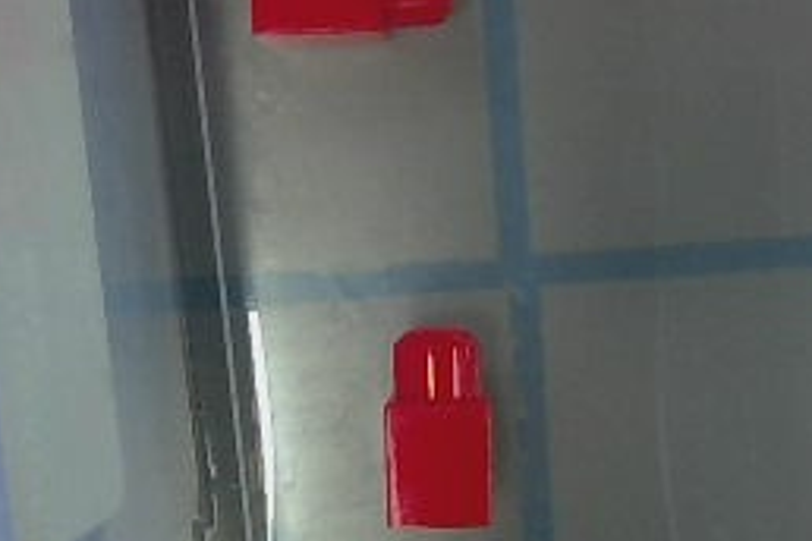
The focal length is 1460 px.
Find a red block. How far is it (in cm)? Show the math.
Location: (442, 416)
Opposite edges: (439, 328), (439, 526)
Size in the image = 526 - 328 = 198 px
True size: about 5.8 cm
Distance = focal length * true size / size in the image = 1460 * 5.8 / 198 = 42.8 cm
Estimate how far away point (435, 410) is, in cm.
42.4
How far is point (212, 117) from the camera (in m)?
0.450
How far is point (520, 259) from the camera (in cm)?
45.4
